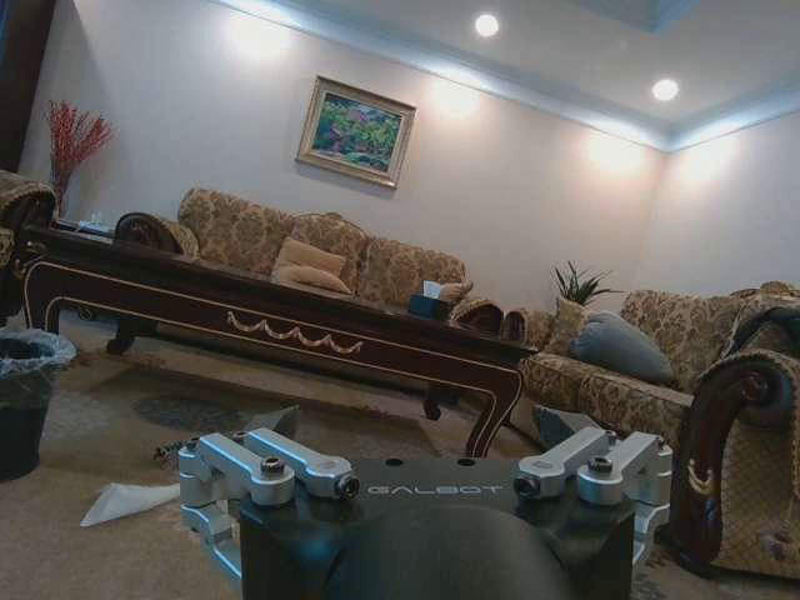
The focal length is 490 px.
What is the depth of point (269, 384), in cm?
242.4
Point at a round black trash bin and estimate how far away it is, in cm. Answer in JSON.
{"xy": [29, 363], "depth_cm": 99.8}
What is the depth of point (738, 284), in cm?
317.6
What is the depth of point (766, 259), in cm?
303.1
